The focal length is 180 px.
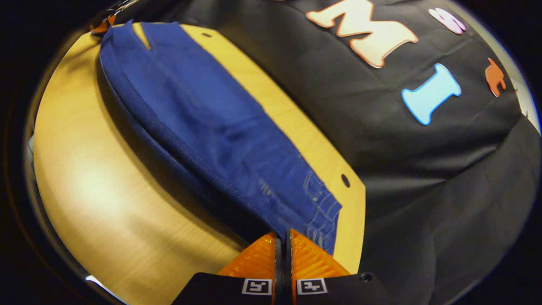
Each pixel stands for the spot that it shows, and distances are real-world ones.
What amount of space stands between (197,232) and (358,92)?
600mm

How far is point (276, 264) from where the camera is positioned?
0.278ft

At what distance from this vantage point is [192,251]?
138 millimetres

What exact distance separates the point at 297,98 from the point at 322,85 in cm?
11.3

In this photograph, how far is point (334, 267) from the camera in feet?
0.248

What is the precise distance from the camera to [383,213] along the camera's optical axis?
0.668 meters

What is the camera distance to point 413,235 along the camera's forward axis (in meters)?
0.453

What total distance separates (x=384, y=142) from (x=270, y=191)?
515mm

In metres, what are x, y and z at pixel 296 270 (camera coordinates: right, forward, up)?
(0.013, 0.078, -0.079)

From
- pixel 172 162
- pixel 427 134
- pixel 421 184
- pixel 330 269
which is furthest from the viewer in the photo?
pixel 421 184

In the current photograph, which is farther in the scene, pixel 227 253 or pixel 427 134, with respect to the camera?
pixel 427 134

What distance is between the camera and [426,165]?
0.497 metres

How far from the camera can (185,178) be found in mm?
153

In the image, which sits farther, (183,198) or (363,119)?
(363,119)

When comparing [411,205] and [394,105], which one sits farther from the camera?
[411,205]

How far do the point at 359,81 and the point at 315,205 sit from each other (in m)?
0.468

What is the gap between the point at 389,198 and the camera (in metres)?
0.630

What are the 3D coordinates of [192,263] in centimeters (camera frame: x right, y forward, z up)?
(-8.5, 12.8, -12.7)

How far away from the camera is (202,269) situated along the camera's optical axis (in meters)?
0.129

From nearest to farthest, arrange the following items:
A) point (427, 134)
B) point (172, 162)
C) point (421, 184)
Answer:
point (172, 162) → point (427, 134) → point (421, 184)

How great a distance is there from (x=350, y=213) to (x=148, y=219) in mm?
467

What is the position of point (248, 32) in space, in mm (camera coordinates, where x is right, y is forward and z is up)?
(-104, 531, 552)

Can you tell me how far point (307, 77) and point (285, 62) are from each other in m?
0.108
